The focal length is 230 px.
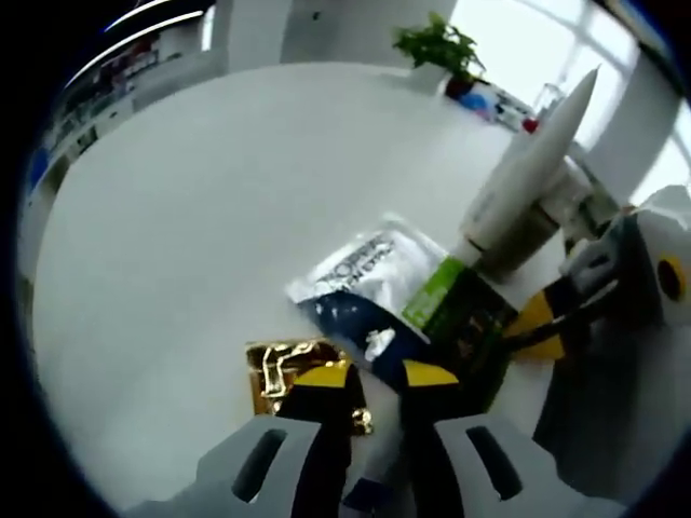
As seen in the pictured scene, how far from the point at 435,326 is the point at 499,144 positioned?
0.57 metres

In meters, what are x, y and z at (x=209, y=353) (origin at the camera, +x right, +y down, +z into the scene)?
(-0.096, 0.053, 0.107)

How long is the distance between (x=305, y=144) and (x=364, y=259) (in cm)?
18.3

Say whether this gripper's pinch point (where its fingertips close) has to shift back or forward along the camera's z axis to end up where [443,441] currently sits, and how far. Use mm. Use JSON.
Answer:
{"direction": "back", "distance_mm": 74}

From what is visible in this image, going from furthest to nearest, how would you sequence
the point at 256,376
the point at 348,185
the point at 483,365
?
the point at 348,185 → the point at 483,365 → the point at 256,376

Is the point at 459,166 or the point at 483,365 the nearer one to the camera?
the point at 483,365

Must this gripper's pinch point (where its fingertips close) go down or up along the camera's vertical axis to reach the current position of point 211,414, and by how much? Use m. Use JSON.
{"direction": "down", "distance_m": 0.035}

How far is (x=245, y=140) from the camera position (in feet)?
0.77

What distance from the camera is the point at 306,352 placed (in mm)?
123

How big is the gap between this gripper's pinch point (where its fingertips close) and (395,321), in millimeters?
31

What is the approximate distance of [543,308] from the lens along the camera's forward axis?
4.77 inches

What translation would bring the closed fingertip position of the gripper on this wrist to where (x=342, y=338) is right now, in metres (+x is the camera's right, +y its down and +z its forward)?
(-0.012, -0.007, 0.007)

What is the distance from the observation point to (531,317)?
0.415 ft

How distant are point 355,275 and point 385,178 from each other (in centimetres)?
13.0

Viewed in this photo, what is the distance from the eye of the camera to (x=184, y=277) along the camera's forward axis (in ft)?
0.42

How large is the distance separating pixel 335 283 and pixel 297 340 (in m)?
0.05

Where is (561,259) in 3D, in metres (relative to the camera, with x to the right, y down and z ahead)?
(0.278, -0.009, 0.242)

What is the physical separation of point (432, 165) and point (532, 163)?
0.654 ft

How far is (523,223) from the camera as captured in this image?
0.13 meters

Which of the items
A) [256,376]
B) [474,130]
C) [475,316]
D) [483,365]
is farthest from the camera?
[474,130]

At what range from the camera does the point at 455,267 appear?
17.8 centimetres

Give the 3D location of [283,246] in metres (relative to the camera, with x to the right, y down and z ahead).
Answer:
(-0.062, -0.014, 0.161)

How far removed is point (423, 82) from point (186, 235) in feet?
3.20

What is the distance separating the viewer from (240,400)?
0.10 metres

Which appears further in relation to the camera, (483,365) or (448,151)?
(448,151)

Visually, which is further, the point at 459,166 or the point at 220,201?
the point at 459,166

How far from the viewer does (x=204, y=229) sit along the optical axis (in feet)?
0.50
